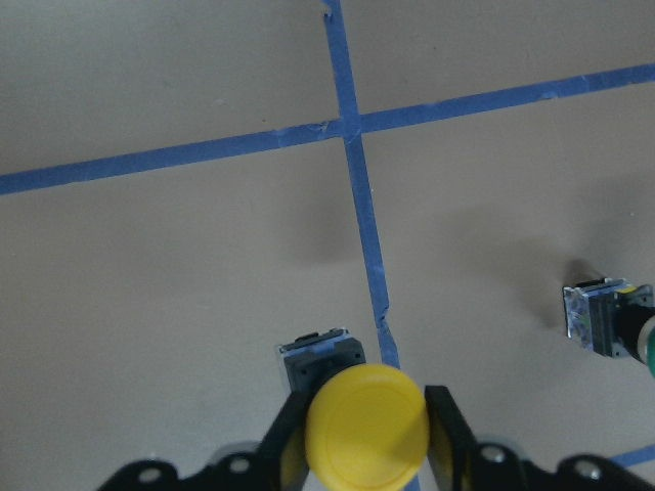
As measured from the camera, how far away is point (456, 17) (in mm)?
255

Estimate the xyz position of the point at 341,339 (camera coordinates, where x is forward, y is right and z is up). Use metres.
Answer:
(0.189, 0.005, -0.037)

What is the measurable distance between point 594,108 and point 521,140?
46mm

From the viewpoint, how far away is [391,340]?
27.6 cm

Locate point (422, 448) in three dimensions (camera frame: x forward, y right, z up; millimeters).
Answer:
(141, 27, -60)

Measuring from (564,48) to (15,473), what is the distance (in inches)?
15.27

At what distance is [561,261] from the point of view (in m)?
0.278

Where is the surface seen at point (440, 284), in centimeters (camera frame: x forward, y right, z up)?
(27.4, 6.4, -2.3)

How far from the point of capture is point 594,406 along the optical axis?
292 millimetres

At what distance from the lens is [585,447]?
0.970 feet

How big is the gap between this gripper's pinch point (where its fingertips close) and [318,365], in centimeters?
2.6

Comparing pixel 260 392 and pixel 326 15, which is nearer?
pixel 326 15

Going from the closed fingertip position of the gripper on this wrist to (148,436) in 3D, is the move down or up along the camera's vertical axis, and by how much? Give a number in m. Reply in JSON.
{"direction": "down", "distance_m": 0.051}

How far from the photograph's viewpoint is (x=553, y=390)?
288 mm

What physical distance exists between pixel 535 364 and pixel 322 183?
0.167 metres

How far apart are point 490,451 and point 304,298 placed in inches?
6.49

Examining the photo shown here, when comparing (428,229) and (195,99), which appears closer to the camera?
(195,99)

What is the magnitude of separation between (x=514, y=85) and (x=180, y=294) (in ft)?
0.711

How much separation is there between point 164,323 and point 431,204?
0.533 feet

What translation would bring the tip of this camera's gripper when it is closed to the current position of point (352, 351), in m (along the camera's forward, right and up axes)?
(0.021, -0.003, 0.017)

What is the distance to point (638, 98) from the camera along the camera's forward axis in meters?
0.269

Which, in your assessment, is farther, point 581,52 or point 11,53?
point 581,52

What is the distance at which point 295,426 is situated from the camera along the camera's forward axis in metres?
0.132

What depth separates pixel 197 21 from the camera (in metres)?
0.244

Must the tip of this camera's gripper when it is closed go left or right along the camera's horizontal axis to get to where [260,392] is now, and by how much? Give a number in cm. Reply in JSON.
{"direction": "left", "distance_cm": 5.1}
